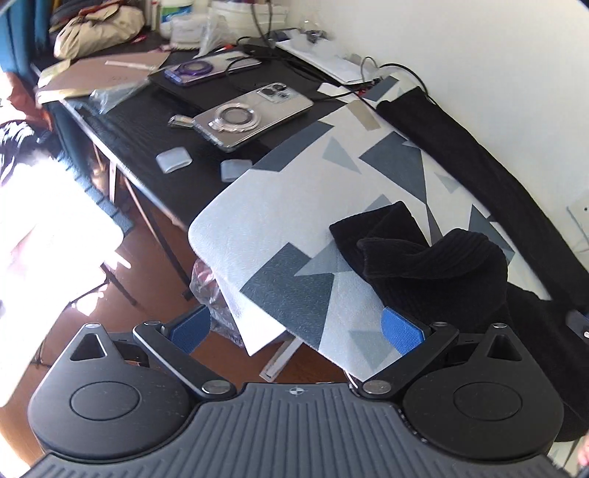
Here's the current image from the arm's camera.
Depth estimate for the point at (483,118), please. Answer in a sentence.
The photo places the point at (483,118) at a depth of 0.47 m.
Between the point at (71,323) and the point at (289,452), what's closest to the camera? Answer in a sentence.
Measured from the camera, the closer of the point at (71,323) and the point at (289,452) is the point at (289,452).
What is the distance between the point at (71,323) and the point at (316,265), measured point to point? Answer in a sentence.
The Euclidean distance from the point at (71,323) to the point at (316,265) measures 1.00 m.
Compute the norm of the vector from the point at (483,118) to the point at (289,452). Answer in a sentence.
A straight line from the point at (483,118) to the point at (289,452) would be 0.69 m long.
